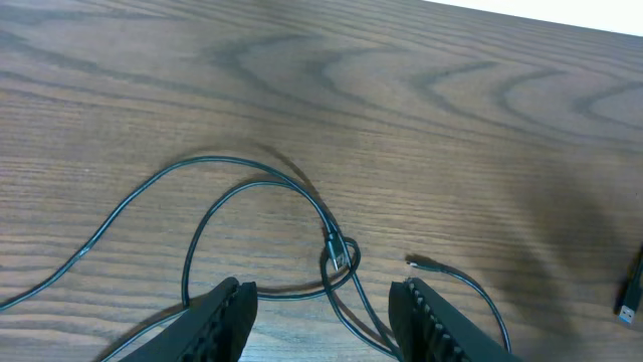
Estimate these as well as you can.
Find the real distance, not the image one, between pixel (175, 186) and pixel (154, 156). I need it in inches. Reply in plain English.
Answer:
roughly 1.3 in
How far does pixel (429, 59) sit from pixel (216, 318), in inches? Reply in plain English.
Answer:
It's about 13.6 in.
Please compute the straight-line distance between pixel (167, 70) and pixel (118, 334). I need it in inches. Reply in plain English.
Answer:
Around 8.9 in.
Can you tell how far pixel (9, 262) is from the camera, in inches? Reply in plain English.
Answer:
The depth is 9.9 in.
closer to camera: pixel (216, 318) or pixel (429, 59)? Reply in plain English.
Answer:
Closer: pixel (216, 318)
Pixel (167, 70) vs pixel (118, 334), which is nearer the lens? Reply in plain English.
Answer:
Pixel (118, 334) is nearer the lens.
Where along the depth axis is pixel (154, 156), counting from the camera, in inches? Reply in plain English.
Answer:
Pixel (154, 156) sits about 11.1 in away.
